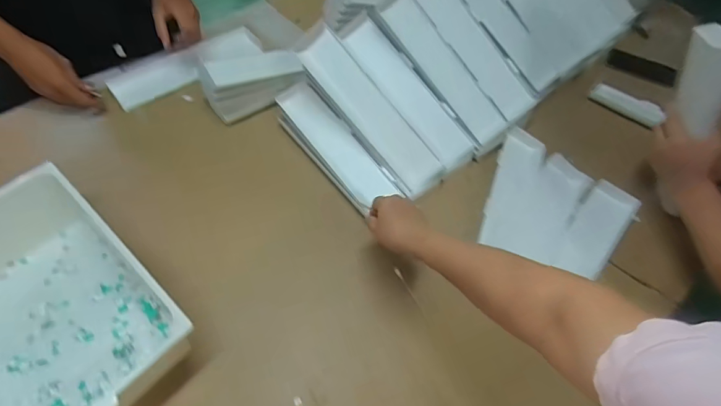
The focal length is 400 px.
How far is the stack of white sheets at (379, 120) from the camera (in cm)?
72.3
